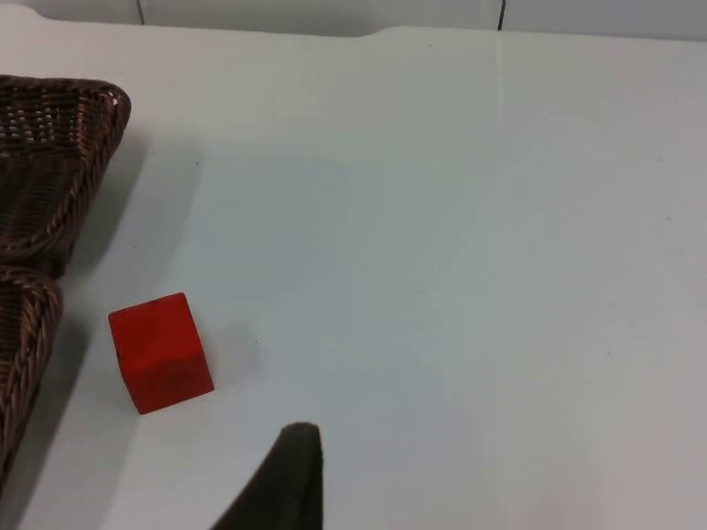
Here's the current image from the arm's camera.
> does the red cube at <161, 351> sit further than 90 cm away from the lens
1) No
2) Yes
1
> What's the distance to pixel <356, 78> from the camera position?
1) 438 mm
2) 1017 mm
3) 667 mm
3
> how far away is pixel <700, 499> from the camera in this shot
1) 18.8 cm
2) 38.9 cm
2
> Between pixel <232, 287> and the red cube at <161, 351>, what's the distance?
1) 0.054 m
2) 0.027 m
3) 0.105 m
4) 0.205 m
3
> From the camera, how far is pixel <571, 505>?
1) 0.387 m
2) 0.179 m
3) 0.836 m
1
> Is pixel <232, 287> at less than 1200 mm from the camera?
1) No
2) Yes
2
